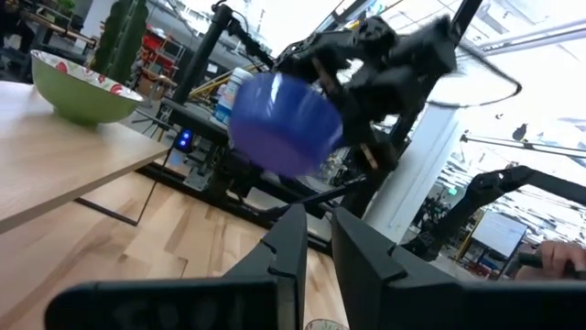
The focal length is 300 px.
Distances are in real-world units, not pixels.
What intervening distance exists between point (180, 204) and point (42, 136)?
41.6 cm

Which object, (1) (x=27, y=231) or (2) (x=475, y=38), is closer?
(1) (x=27, y=231)

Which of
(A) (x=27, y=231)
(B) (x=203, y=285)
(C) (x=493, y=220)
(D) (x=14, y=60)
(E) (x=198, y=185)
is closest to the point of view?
(B) (x=203, y=285)

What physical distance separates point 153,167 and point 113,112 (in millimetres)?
426

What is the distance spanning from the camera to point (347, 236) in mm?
83

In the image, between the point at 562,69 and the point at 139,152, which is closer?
the point at 139,152

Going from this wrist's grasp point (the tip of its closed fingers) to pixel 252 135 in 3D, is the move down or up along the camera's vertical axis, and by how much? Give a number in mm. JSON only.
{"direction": "up", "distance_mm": 47}

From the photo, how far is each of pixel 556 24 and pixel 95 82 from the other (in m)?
3.931

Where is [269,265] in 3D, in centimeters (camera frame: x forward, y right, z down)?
(6.4, -0.6, 2.1)

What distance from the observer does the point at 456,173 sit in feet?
15.079

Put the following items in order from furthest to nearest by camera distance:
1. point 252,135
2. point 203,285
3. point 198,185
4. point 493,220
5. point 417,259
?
point 493,220 > point 198,185 > point 252,135 > point 417,259 > point 203,285

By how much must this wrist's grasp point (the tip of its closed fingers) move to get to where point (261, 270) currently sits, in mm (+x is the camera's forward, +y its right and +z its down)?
(-48, -17, 2)

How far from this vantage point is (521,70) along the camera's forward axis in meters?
3.731

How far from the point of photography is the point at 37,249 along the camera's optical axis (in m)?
0.362

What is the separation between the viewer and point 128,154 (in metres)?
0.360

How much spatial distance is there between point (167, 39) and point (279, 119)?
4647 millimetres

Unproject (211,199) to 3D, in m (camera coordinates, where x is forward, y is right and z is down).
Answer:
(0.791, -0.223, 0.084)

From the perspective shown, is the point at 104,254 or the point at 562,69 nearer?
the point at 104,254

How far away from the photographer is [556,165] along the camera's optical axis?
13.641ft

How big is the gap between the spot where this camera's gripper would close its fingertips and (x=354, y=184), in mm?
769

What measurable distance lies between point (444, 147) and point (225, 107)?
369.4 cm

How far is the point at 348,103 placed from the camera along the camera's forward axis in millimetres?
343

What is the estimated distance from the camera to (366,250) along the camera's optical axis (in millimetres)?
72

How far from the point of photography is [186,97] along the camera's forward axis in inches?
45.58

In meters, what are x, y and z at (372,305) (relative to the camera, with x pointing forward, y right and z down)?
(0.067, 0.017, 0.031)

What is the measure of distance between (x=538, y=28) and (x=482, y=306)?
411.5cm

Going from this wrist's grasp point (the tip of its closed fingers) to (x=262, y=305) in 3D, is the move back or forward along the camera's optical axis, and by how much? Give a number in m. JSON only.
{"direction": "back", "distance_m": 0.073}
